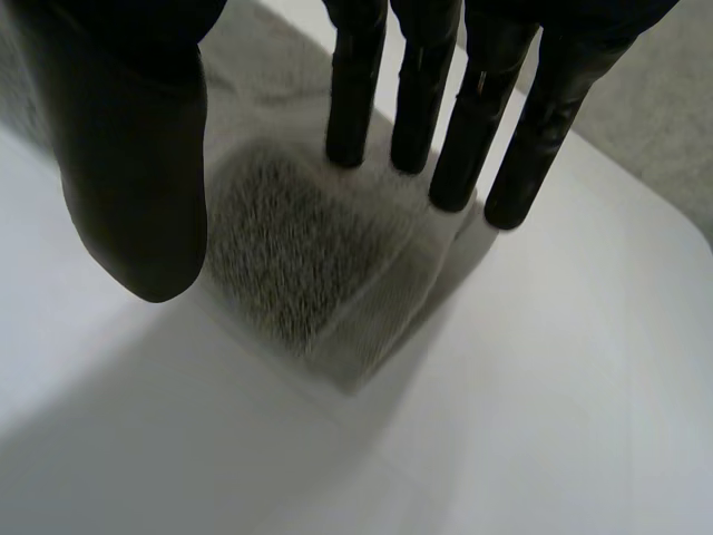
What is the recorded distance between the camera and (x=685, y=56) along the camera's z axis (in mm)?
477

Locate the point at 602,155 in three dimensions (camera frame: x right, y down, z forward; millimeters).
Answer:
(305, -132, 532)

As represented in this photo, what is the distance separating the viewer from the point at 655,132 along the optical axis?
523 millimetres

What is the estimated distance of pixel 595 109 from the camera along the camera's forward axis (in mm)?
541

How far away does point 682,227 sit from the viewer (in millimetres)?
514

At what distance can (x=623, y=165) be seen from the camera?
55.4cm

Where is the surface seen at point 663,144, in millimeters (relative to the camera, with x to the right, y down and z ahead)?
(376, -145, 526)

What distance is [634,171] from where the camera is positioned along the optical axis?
1.812 feet

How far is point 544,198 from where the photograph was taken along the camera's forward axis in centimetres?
41.6

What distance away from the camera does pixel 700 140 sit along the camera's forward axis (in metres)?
0.51

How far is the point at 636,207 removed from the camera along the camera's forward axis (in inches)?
19.32
